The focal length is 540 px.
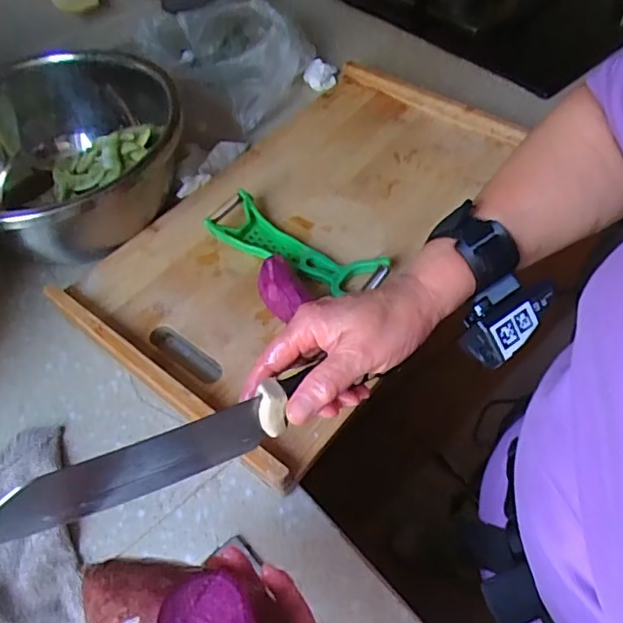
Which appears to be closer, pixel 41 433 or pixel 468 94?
pixel 41 433

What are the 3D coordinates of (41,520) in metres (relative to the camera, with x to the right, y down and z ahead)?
(-0.130, 0.100, 0.259)

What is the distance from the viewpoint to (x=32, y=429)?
46.4 centimetres

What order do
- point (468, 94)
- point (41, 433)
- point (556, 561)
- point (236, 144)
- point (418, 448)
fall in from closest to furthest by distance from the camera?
point (556, 561), point (41, 433), point (236, 144), point (468, 94), point (418, 448)

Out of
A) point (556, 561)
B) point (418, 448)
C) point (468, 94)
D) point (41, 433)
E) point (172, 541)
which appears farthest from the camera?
point (418, 448)

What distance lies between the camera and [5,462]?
43.8 cm

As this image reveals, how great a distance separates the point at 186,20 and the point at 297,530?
2.115 ft

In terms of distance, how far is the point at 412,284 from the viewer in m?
0.325

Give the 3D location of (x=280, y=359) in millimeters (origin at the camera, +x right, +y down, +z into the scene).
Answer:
(-18, 28, 323)

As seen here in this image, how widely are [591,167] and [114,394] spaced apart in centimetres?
41.2

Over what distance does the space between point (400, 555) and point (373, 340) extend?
778mm

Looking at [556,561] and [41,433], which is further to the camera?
[41,433]

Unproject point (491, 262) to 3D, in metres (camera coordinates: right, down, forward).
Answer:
(0.110, -0.030, 0.330)

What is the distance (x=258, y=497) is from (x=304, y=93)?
535 millimetres

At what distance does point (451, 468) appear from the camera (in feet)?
4.199

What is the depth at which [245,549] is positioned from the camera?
400 millimetres

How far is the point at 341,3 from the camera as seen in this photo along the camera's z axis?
0.859m

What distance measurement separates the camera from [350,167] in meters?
0.623

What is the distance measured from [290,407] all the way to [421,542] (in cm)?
80.9

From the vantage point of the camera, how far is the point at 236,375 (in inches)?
17.84

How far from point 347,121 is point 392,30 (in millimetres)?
264

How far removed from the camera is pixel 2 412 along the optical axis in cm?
47.6

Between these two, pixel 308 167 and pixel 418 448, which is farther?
pixel 418 448
